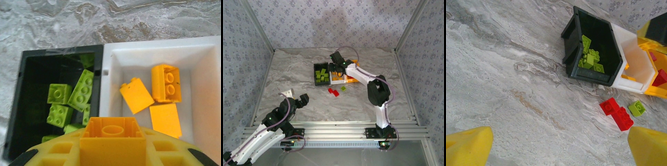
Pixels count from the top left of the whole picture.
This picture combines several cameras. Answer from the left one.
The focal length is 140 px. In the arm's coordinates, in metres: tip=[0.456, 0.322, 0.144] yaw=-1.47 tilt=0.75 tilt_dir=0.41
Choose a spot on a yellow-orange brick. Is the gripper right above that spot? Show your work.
Yellow-orange brick: at (111, 140)
Spot straight below the gripper: (112, 134)
Offset right in the image ≈ 0.009 m
Offset up in the image ≈ 0.001 m
Image right, in the arm's axes = (cos(yaw), sin(yaw)) = (cos(-1.47), sin(-1.47)) = (0.101, -0.995)
Image up, in the arm's axes = (-sin(yaw), cos(yaw)) = (0.995, 0.101)
Move = offset right * image right + offset up * image up = 0.009 * (0.101, -0.995) + 0.001 * (0.995, 0.101) = (0.002, -0.009) m
Target = tip + move = (0.456, 0.322) + (0.002, -0.009) = (0.458, 0.313) m
Length of the move = sqrt(0.002^2 + (-0.009)^2) = 0.009 m
Lined up (within 0.02 m)? 0.009 < 0.02, so yes
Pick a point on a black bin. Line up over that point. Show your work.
Black bin: at (20, 103)
Spot straight below the gripper: (112, 134)
Offset right in the image ≈ -0.135 m
Offset up in the image ≈ 0.033 m
Image right, in the arm's axes = (cos(yaw), sin(yaw)) = (cos(-1.47), sin(-1.47)) = (0.101, -0.995)
Image up, in the arm's axes = (-sin(yaw), cos(yaw)) = (0.995, 0.101)
Move = offset right * image right + offset up * image up = -0.135 * (0.101, -0.995) + 0.033 * (0.995, 0.101) = (0.019, 0.138) m
Target = tip + move = (0.456, 0.322) + (0.019, 0.138) = (0.475, 0.460) m
Length of the move = sqrt(0.019^2 + 0.138^2) = 0.139 m
Lined up to begin with (within 0.02 m)? 0.139 >= 0.02, so no
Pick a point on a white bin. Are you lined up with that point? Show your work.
White bin: at (203, 68)
Spot straight below the gripper: (112, 134)
Offset right in the image ≈ 0.089 m
Offset up in the image ≈ 0.061 m
Image right, in the arm's axes = (cos(yaw), sin(yaw)) = (cos(-1.47), sin(-1.47)) = (0.101, -0.995)
Image up, in the arm's axes = (-sin(yaw), cos(yaw)) = (0.995, 0.101)
Move = offset right * image right + offset up * image up = 0.089 * (0.101, -0.995) + 0.061 * (0.995, 0.101) = (0.070, -0.082) m
Target = tip + move = (0.456, 0.322) + (0.070, -0.082) = (0.526, 0.240) m
Length of the move = sqrt(0.070^2 + (-0.082)^2) = 0.108 m
Lined up (within 0.02 m)? 0.108 >= 0.02, so no
